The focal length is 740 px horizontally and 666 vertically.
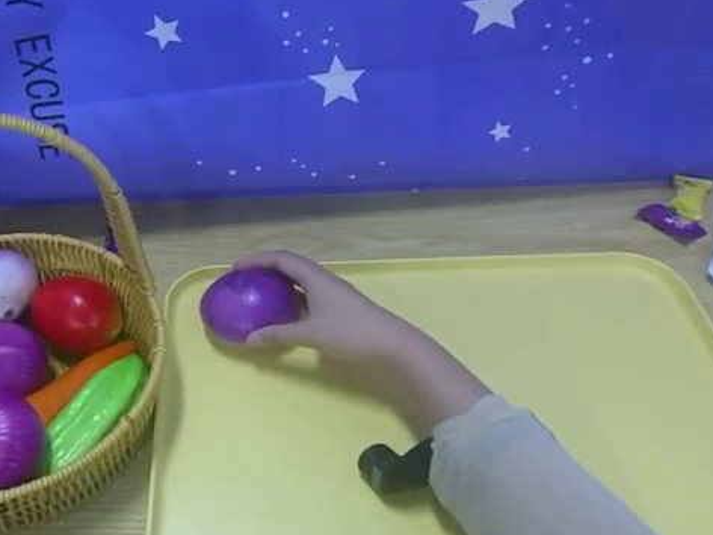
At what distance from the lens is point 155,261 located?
0.672 meters

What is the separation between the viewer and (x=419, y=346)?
1.686 feet

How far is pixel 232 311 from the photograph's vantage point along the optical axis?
1.862ft

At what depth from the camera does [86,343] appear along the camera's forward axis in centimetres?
55.3

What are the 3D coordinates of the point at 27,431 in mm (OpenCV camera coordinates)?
(-206, 116, 442)

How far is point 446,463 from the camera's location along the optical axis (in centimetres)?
47.0

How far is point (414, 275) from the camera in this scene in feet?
2.223

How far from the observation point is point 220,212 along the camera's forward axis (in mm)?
743

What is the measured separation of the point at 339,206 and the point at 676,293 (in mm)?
308

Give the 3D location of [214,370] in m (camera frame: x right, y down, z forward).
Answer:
(-0.113, 0.091, 0.583)

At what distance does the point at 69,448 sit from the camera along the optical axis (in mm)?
465

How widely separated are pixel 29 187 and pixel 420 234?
0.366m

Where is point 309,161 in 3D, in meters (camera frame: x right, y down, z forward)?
(-0.043, -0.105, 0.668)

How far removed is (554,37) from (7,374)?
1.719 ft

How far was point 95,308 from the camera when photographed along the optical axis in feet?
1.833
